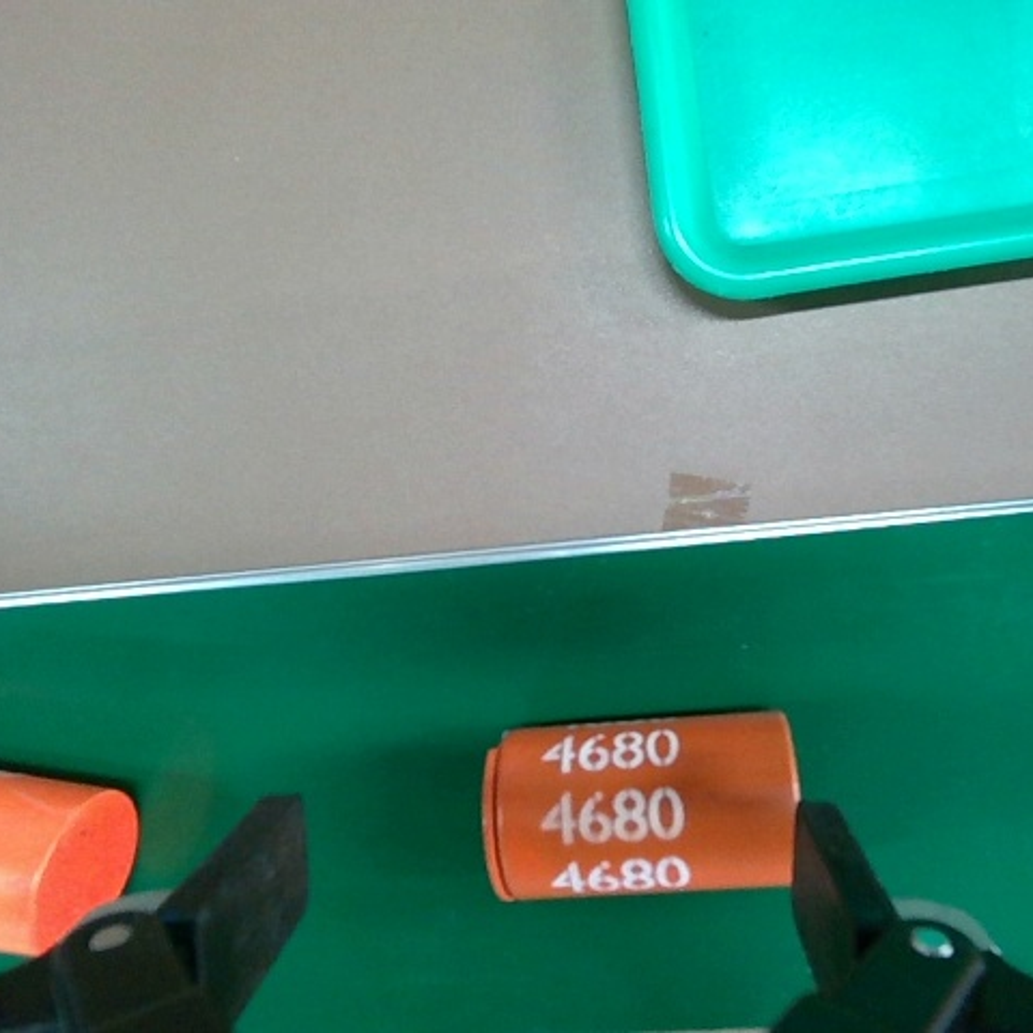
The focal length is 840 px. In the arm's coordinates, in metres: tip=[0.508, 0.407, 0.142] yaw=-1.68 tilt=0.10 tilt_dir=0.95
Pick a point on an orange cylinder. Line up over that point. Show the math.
Orange cylinder: at (642, 805)
Going straight down, the gripper lands at: (593, 717)
Offset right in the picture: about 0.014 m
Offset up in the picture: about -0.017 m
Picture right, in the arm's axes = (cos(yaw), sin(yaw)) = (cos(-1.68), sin(-1.68)) = (-0.109, -0.994)
Picture up, in the arm's axes = (-sin(yaw), cos(yaw)) = (0.994, -0.109)
Move = offset right * picture right + offset up * picture up = 0.014 * (-0.109, -0.994) + (-0.017) * (0.994, -0.109) = (-0.018, -0.012) m
Target = tip + move = (0.508, 0.407) + (-0.018, -0.012) = (0.490, 0.395) m
Distance to move = sqrt((-0.018)^2 + (-0.012)^2) = 0.022 m
Lined up already (within 0.02 m)? 0.022 >= 0.02, so no
